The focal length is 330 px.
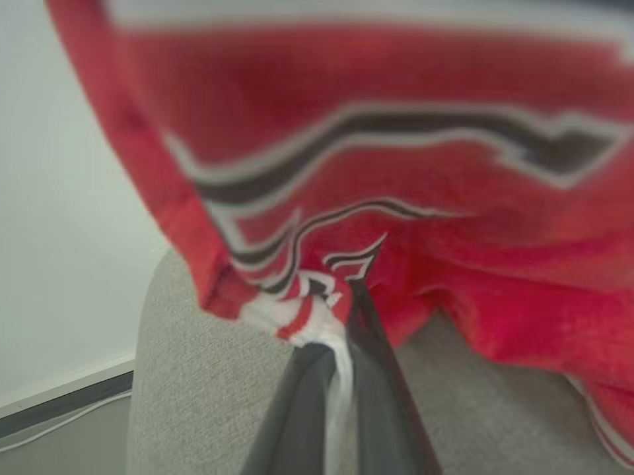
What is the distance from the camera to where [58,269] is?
16.35 inches

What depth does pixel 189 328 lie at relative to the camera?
182 millimetres

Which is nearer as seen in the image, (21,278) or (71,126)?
(71,126)

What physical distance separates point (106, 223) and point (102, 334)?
0.198 metres

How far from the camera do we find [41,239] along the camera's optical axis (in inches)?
15.22

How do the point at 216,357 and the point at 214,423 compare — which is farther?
the point at 216,357

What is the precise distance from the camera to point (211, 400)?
0.143m

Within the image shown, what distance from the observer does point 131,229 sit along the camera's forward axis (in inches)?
16.52

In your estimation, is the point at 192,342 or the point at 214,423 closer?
the point at 214,423

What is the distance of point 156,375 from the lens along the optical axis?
16.7cm

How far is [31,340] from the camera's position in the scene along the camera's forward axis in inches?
17.99

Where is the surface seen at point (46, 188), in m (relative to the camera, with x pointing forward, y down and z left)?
(0.358, -0.053, 0.292)

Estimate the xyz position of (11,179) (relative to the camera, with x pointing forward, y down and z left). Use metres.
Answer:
(0.340, -0.060, 0.315)

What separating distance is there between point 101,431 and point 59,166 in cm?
40.2

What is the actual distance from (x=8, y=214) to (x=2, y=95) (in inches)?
5.11

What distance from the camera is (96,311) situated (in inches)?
18.48

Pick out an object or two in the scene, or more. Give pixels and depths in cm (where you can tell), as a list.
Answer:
- lettered red garment (444, 165)
- seat (213, 382): 14.9 cm

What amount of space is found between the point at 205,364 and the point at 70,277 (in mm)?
376
